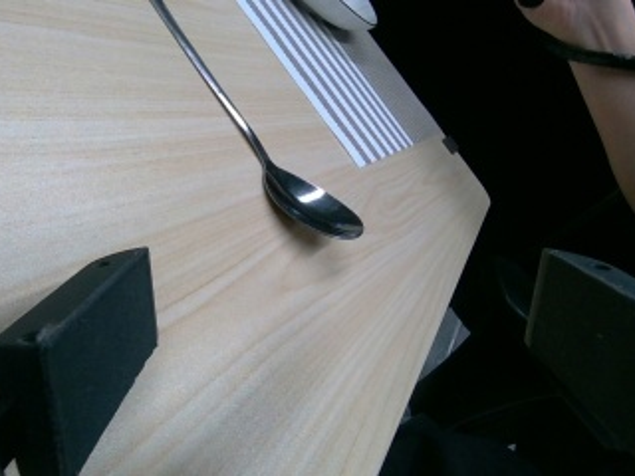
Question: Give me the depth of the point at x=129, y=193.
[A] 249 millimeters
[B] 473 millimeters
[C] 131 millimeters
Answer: [C] 131 millimeters

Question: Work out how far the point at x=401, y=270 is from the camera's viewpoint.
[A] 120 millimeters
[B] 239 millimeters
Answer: [B] 239 millimeters

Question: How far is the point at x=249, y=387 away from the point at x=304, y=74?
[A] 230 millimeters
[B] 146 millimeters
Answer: [A] 230 millimeters

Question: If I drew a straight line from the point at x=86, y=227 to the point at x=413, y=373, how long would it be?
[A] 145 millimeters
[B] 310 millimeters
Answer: [A] 145 millimeters

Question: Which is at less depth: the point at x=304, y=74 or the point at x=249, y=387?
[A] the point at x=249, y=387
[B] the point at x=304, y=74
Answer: [A] the point at x=249, y=387

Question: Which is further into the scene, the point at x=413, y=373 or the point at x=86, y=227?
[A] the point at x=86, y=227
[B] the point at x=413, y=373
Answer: [B] the point at x=413, y=373

